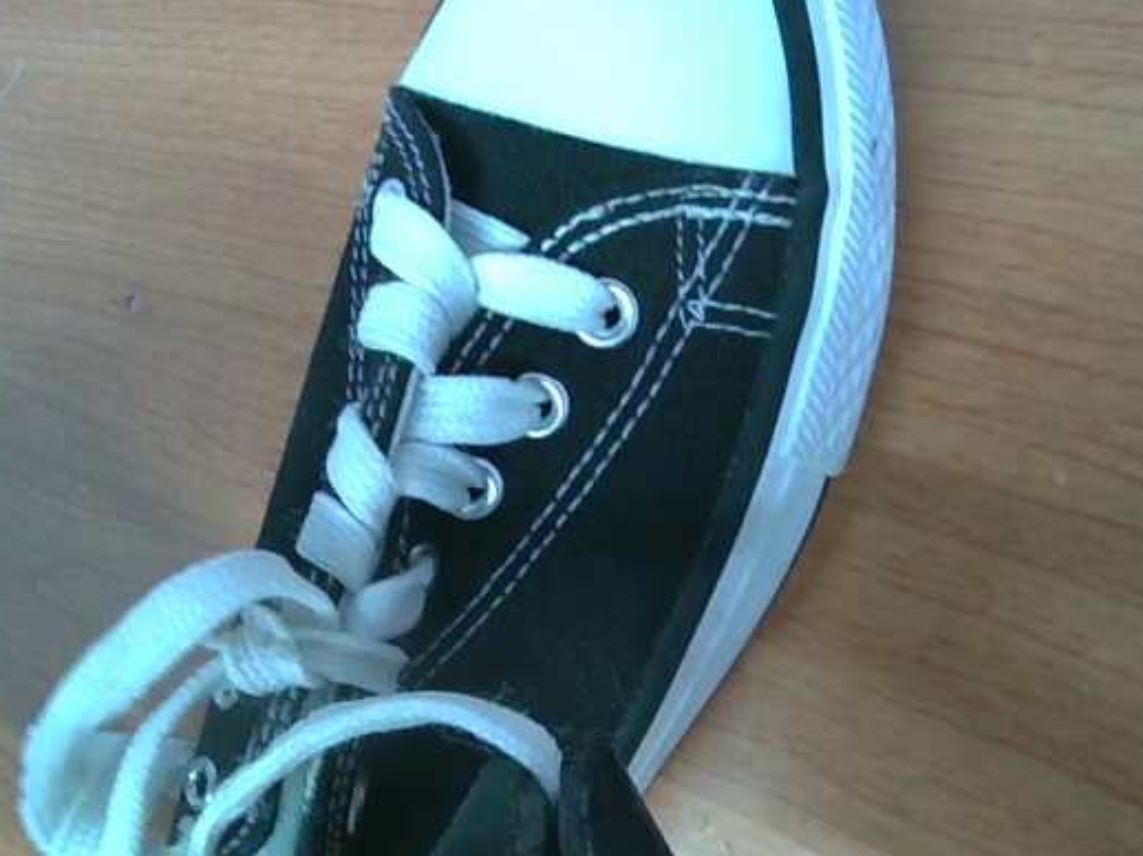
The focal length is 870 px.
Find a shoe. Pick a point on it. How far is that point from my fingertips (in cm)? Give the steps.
Where the fingertips would meet: at (551, 792), depth ~ 9.5 cm
Shoe: at (592, 367), depth ~ 12.3 cm
Ahead = object depth - fingertip depth = 12.3 - 9.5 = 2.8 cm
Right of the fingertips ~ 0.6 cm
Down from the fingertips ~ -5.1 cm
Total distance = sqrt(ahead**2 + right**2 + down**2) = sqrt(2.8**2 + 0.6**2 + (-5.1)**2) = 5.8 cm
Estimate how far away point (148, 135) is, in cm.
22.9
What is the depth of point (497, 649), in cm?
13.3
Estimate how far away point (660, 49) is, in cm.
11.9
